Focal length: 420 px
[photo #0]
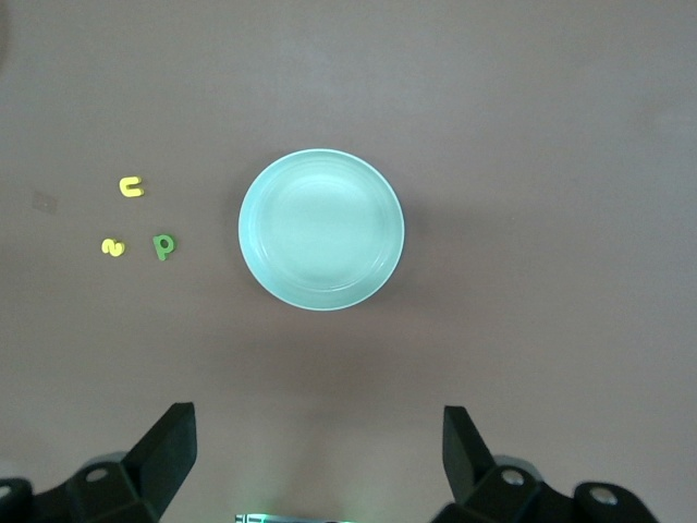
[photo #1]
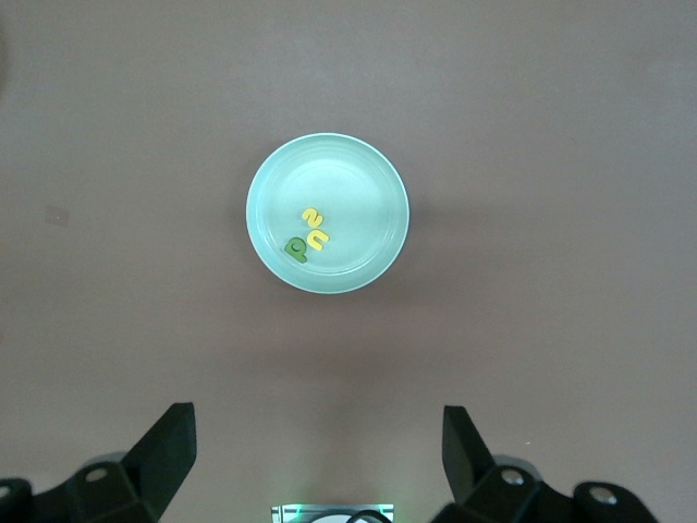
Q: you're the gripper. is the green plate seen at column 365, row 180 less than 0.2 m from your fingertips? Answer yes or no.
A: No.
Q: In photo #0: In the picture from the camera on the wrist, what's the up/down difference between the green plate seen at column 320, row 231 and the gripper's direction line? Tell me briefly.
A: That's 0.057 m up, gripper frame.
